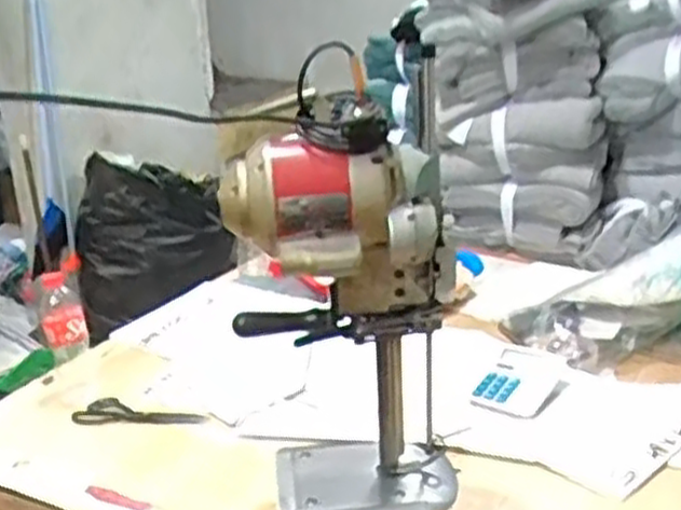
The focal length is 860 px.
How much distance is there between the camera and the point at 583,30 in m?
2.115

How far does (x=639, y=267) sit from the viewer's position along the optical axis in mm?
1622

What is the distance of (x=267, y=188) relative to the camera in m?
1.022

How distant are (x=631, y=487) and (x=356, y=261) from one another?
1.827ft

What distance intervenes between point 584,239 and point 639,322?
452 millimetres

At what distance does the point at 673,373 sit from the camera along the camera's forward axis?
1.511 m

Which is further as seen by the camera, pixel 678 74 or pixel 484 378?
pixel 678 74

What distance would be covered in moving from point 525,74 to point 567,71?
0.111 m

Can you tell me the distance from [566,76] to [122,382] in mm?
1323

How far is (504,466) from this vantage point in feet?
4.115

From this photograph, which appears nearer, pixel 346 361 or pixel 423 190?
pixel 423 190

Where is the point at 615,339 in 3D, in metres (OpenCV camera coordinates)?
(0.505, 0.155, 1.561)

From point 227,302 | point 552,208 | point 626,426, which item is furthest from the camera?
point 552,208

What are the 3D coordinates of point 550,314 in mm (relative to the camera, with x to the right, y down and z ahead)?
(394, 111, 1594)

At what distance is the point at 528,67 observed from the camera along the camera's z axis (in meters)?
2.148

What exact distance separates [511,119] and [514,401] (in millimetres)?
784

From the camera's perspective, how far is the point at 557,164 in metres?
2.090

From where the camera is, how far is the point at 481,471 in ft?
4.080

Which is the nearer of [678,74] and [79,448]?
[79,448]

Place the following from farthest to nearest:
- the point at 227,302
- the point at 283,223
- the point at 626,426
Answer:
the point at 227,302 → the point at 626,426 → the point at 283,223

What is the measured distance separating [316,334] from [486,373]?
1.449 ft

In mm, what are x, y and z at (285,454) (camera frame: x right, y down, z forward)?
(-83, 300, 1282)

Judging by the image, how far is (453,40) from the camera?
2101mm
